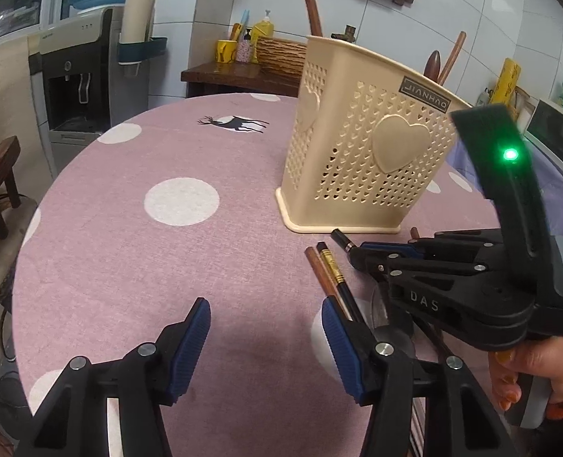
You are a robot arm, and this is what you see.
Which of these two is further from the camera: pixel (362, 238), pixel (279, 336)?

Pixel (362, 238)

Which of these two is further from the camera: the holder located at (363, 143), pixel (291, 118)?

Pixel (291, 118)

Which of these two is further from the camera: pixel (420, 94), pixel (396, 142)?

Pixel (396, 142)

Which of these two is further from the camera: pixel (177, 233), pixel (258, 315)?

Pixel (177, 233)

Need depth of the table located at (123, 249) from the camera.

162 mm

